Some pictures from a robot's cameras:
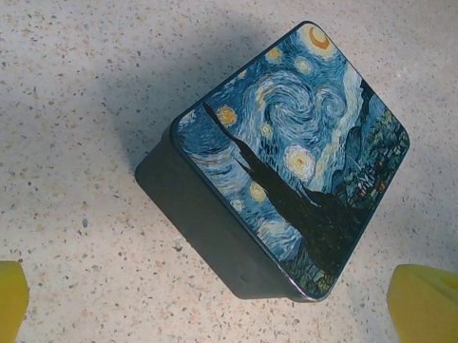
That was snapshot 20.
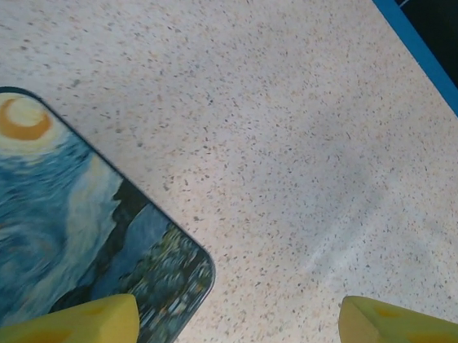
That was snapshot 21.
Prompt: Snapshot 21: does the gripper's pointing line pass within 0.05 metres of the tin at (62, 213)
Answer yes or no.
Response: No.

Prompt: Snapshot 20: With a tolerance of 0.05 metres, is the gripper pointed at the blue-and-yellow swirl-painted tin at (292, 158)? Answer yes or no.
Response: No.

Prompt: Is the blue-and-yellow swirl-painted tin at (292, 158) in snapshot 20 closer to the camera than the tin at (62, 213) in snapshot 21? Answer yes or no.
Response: No.

